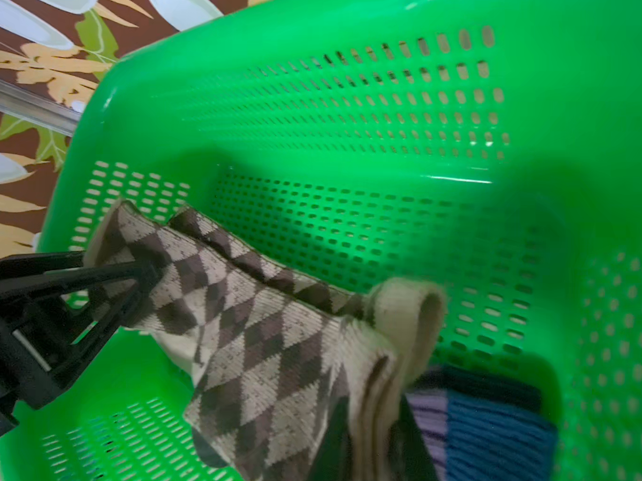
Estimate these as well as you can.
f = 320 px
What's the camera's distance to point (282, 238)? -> Approximately 0.244 m.
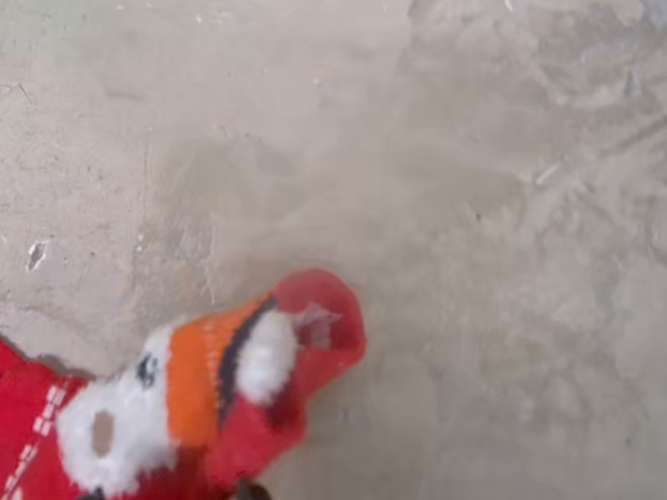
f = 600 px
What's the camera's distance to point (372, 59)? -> Approximately 0.220 m.
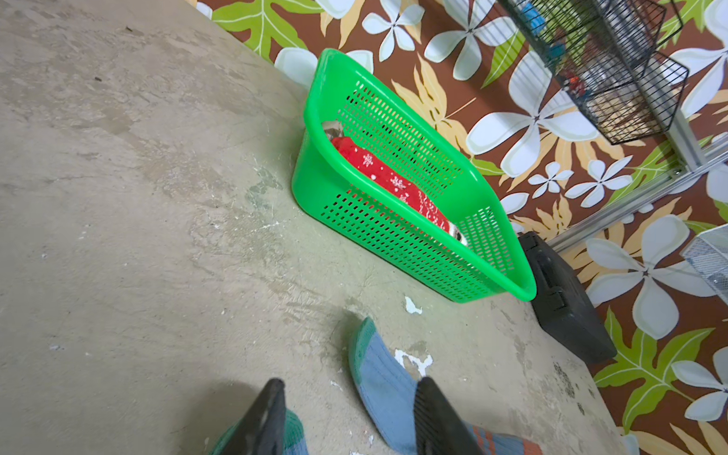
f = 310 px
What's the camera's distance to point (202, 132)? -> Approximately 0.315 m.
